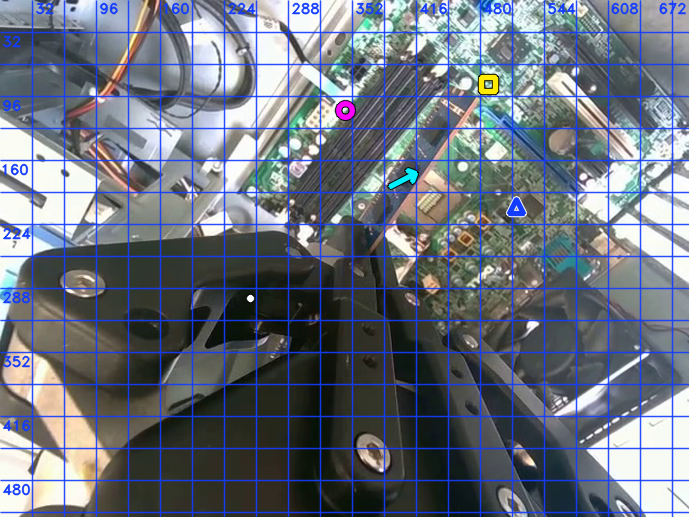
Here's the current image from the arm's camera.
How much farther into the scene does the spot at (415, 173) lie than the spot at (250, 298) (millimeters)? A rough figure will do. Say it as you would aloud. Thirty-eight millimetres
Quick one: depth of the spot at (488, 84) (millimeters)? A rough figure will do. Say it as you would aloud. Two hundred ninety-one millimetres
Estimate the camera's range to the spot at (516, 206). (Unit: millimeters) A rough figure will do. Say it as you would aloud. Three hundred thirty-three millimetres
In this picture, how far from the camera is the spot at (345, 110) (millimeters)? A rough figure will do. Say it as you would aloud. Two hundred ninety-six millimetres
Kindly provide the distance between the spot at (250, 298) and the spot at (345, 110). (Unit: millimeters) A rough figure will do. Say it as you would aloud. Two hundred twenty-four millimetres
